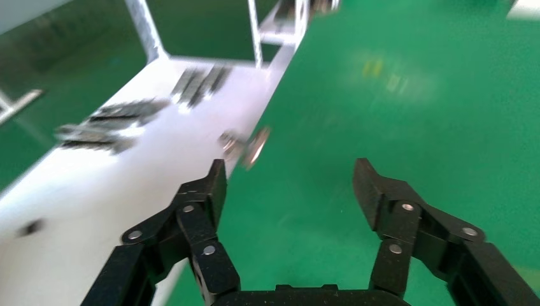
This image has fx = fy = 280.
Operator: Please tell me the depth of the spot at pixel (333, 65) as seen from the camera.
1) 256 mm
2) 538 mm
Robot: 2
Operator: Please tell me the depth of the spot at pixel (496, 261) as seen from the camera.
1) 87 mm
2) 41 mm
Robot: 1
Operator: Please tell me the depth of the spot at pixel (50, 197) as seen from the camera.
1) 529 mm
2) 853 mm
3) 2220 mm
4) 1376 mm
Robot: 1
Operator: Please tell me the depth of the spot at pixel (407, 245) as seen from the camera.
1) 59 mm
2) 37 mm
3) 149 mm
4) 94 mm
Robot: 4
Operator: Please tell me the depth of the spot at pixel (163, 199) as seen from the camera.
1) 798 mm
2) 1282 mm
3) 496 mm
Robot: 3
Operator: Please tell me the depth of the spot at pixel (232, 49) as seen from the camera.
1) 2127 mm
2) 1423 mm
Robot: 1
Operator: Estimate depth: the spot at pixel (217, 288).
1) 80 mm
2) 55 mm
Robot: 1
